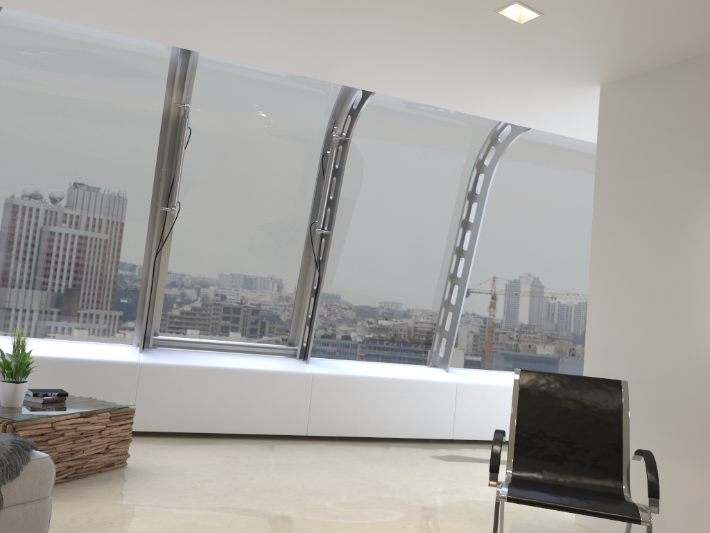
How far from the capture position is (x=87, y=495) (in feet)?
11.7

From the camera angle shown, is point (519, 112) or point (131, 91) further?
point (131, 91)

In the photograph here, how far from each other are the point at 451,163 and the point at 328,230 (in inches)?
58.9

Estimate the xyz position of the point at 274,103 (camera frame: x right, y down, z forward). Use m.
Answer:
(-0.72, -1.46, 5.49)

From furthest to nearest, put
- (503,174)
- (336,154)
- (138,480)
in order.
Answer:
(503,174), (336,154), (138,480)

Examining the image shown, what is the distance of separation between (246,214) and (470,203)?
7.63 feet

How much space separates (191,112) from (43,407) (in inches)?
108

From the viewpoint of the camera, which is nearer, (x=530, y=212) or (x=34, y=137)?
(x=34, y=137)

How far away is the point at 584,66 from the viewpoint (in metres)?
3.95

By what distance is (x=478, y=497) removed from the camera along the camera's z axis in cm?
431

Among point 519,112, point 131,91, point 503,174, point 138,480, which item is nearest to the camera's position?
point 138,480

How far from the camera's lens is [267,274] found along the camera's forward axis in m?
5.96

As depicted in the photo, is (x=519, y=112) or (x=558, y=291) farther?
(x=558, y=291)

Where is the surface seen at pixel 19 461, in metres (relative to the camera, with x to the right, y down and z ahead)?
(-1.45, 0.84, 2.65)

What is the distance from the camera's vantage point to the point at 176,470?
4.30 metres

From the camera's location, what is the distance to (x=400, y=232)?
6.28 meters

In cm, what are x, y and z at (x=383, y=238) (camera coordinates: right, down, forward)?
(29, -29, 624)

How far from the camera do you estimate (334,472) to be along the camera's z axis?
4635 millimetres

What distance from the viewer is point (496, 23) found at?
3.50 metres

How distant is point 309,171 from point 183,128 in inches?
49.6

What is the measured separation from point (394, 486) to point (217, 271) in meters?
2.60

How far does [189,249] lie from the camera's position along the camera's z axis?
5675 millimetres

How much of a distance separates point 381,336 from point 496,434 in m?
3.37
